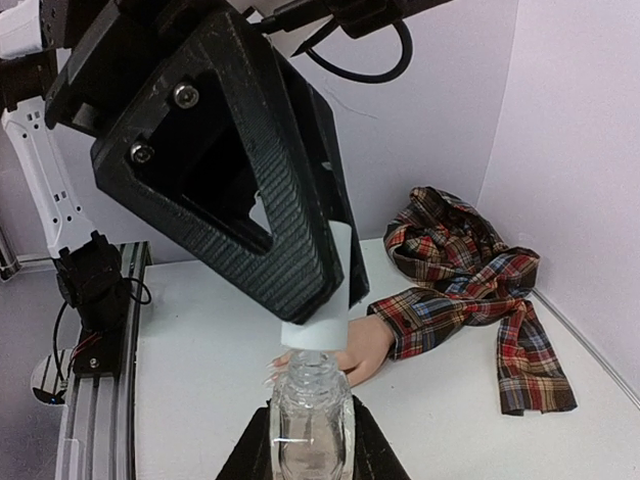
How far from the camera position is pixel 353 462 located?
7.1 centimetres

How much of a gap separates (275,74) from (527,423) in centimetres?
50.1

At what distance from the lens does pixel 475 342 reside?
19.71 inches

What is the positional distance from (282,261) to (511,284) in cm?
58.7

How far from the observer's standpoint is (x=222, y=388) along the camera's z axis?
1.325ft

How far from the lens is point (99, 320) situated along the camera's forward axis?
0.407 metres

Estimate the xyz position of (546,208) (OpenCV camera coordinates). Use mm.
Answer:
(459, -63, 612)

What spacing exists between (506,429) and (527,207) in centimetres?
47.5

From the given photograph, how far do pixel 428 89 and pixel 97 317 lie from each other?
2.234ft

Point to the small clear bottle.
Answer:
(312, 408)

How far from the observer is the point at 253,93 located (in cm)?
7.7

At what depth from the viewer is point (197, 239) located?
84 mm

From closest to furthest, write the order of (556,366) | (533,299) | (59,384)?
(59,384) → (556,366) → (533,299)

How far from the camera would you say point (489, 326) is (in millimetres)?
532

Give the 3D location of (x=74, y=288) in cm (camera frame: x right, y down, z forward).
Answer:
(-29.7, 5.9, 35.2)

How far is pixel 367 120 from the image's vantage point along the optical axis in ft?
2.019

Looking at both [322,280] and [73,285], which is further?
[73,285]

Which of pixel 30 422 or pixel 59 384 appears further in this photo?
pixel 59 384
